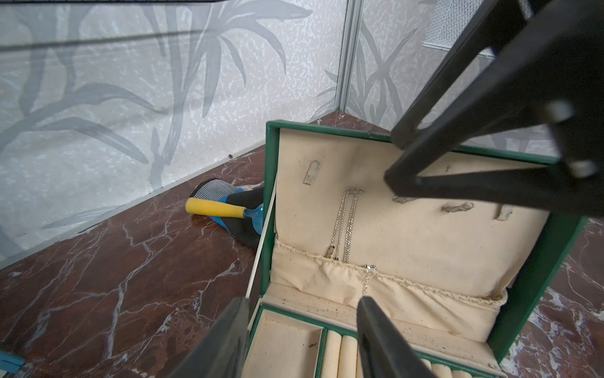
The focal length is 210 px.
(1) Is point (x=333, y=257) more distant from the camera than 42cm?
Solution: no
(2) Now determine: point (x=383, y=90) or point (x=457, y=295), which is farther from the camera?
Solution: point (x=383, y=90)
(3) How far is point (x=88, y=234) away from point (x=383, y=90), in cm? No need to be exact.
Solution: 75cm
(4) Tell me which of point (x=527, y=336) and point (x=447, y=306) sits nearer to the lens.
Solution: point (x=447, y=306)
